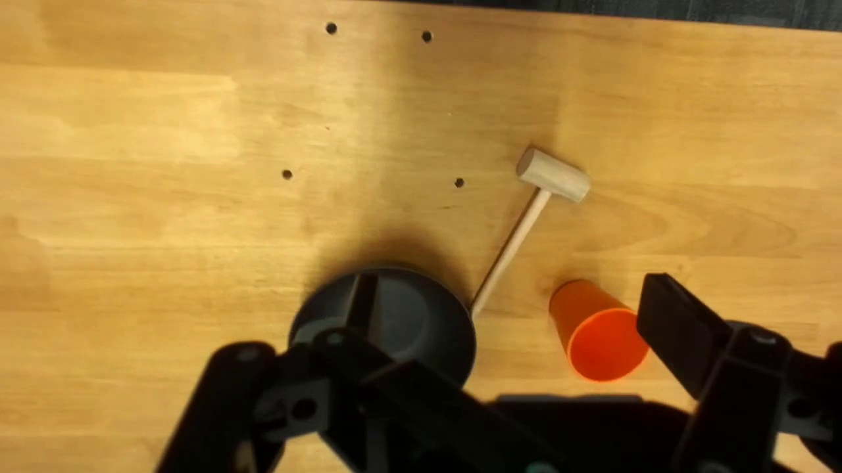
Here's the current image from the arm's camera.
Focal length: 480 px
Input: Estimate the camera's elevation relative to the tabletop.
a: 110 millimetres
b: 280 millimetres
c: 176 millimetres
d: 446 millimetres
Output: d
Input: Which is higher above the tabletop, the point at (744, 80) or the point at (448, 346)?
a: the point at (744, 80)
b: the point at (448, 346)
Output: b
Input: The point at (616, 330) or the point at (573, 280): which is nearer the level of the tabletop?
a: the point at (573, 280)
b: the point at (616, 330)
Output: a
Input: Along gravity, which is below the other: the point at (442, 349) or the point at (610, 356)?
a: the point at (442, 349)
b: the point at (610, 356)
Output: a
